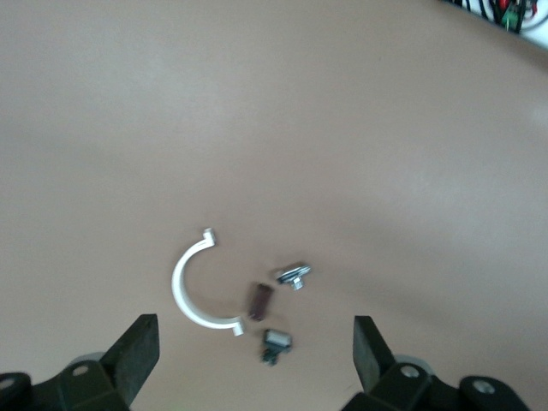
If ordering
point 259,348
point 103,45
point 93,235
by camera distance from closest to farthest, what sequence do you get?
point 103,45 → point 93,235 → point 259,348

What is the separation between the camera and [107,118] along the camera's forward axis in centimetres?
54.9

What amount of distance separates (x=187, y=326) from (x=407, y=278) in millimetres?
414

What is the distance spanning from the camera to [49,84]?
539mm

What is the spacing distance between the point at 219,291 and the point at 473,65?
580mm

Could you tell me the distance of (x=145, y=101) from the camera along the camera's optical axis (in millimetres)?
546

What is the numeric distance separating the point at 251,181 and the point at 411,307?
1.234ft

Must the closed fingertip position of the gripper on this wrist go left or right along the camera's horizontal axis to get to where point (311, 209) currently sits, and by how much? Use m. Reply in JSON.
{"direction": "right", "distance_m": 0.070}

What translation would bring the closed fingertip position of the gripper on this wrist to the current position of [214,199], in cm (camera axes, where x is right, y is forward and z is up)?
(-9.7, 41.1, 7.8)

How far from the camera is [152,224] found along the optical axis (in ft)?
1.907

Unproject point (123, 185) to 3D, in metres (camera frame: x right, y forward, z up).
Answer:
(-0.263, 0.568, 0.041)

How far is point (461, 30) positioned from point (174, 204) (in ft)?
1.821

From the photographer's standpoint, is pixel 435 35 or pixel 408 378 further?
pixel 435 35

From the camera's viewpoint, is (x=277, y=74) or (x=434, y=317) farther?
(x=434, y=317)

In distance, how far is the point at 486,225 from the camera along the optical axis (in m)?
0.590

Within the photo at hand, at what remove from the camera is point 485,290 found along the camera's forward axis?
2.005 ft

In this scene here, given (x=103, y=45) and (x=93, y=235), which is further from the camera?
(x=93, y=235)

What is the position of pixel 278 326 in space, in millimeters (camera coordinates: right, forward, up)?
(4, 617, -219)

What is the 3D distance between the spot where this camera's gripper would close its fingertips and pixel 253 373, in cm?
53.4

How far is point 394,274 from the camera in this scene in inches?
23.74

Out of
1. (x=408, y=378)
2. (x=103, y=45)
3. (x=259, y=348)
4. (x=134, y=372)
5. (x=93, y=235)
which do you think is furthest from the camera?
(x=259, y=348)

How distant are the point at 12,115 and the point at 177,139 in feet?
0.902

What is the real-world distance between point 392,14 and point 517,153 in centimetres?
31.8

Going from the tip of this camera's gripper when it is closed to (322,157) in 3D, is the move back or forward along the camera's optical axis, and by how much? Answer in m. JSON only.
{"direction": "forward", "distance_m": 0.401}

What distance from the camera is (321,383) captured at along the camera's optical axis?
639mm

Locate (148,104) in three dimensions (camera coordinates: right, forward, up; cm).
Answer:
(-21.2, 54.6, 17.3)

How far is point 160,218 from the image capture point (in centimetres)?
57.9
